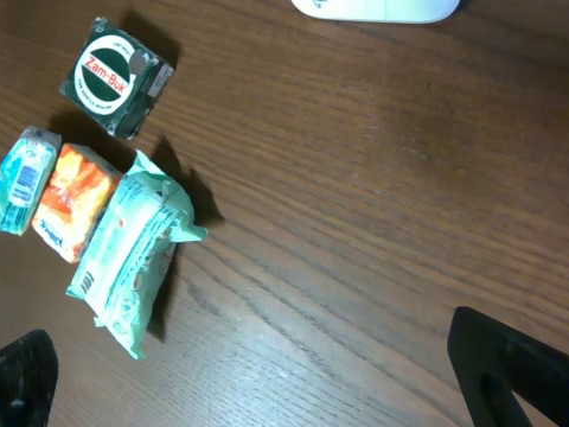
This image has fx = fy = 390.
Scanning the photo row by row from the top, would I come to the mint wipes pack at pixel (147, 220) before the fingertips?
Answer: Yes
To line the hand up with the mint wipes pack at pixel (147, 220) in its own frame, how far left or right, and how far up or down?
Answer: 6.0 cm left, 3.5 cm down
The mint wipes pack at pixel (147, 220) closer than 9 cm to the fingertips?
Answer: No
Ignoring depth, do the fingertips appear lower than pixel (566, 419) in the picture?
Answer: No
